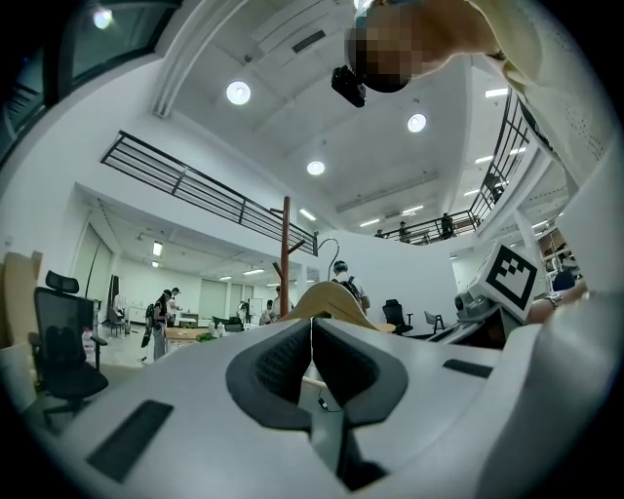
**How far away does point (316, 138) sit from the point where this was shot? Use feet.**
13.4 ft.

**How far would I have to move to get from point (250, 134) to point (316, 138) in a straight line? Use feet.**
6.9 ft.

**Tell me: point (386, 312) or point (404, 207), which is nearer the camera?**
Point (386, 312).

